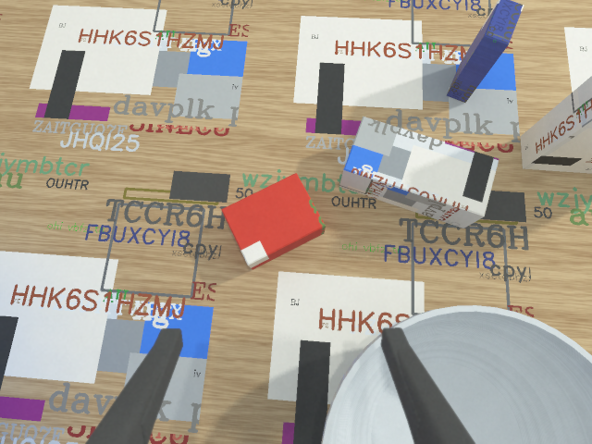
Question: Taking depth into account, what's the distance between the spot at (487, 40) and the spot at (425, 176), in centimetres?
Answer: Around 9 centimetres.

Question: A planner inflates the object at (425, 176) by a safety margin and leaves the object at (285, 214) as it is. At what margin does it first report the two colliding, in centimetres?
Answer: Around 3 centimetres.

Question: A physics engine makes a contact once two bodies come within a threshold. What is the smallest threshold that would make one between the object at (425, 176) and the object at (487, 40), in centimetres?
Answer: Around 6 centimetres.

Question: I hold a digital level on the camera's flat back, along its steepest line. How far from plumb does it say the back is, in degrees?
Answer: Around 75 degrees.

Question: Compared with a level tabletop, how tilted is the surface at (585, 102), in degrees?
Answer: Around 90 degrees.

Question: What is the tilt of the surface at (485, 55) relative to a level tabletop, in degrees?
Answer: Around 90 degrees.

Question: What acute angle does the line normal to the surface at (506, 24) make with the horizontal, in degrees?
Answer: Around 90 degrees.

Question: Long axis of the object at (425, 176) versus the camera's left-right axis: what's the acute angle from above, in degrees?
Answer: Around 20 degrees.

